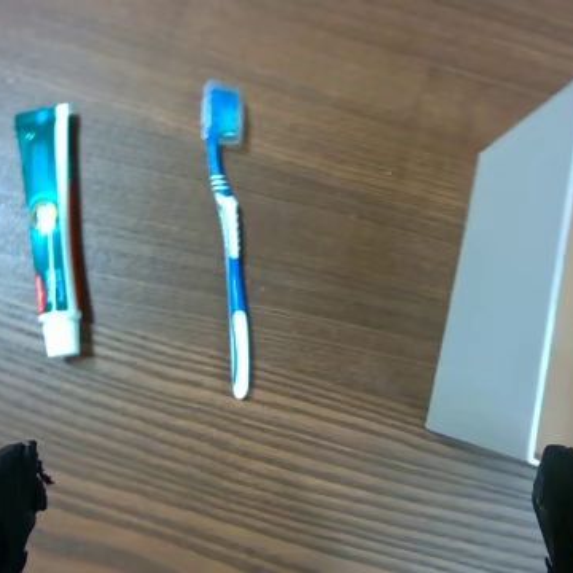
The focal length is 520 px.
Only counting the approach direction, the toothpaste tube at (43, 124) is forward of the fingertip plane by 23.4 centimeters.
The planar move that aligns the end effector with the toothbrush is 4.1 centimeters left and 3.6 centimeters up.
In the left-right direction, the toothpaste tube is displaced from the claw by 14.0 centimeters left.
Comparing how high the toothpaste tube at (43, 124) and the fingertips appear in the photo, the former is higher.
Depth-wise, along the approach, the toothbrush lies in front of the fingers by 25.6 centimeters.
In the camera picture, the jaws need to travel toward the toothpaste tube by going up.
